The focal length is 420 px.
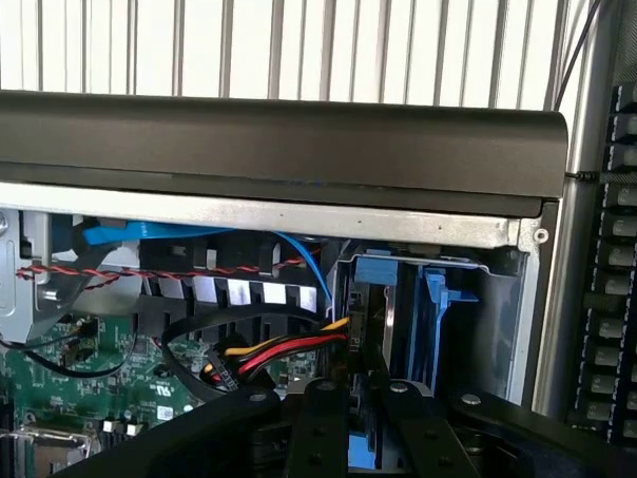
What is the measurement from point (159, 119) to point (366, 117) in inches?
3.02

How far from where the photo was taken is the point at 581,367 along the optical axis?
284 millimetres

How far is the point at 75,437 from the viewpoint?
13.78 inches

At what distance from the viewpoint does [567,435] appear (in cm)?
8.5

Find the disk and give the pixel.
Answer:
(364, 450)

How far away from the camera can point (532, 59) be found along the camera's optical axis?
29.7cm

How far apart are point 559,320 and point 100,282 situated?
323 millimetres

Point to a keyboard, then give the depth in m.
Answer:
(628, 250), 0.259 m

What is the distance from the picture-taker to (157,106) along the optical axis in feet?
0.52

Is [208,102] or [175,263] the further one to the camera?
[175,263]

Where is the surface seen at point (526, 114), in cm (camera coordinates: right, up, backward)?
(7.2, 4.3, -14.2)

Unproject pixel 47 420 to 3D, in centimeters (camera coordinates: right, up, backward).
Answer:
(-23.6, -15.8, -35.8)

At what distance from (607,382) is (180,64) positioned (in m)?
0.39

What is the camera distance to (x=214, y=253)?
0.23m

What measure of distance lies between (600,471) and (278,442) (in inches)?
2.55

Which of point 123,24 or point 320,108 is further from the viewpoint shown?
point 123,24

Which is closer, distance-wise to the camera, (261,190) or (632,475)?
(632,475)

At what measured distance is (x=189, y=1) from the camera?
327 millimetres

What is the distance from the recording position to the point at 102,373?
33.1 centimetres
